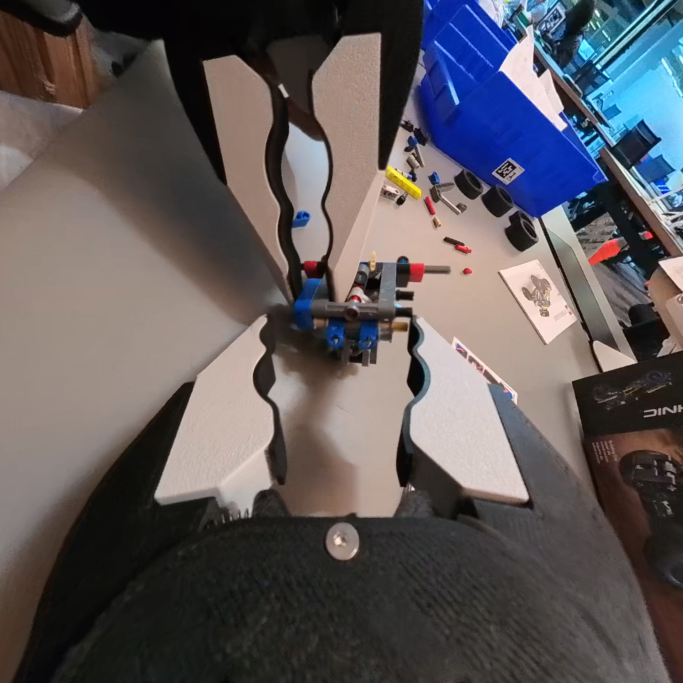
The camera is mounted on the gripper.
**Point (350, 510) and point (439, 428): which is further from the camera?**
point (350, 510)

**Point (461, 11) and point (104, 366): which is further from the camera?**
point (461, 11)

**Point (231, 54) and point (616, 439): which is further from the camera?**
point (616, 439)

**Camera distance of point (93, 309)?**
0.126 meters

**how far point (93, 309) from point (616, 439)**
0.407 meters

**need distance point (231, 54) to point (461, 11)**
0.561 meters

